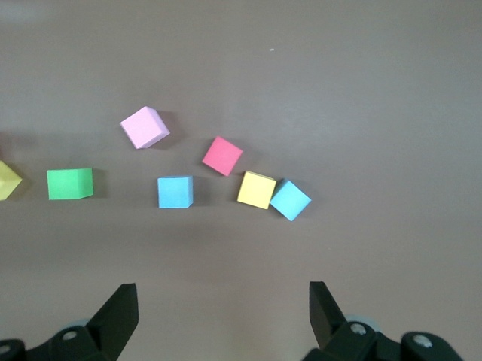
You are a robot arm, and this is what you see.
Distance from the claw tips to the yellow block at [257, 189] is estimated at 0.426 m.
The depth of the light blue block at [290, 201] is 0.582 m.
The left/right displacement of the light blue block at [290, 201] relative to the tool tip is 0.109 m right.
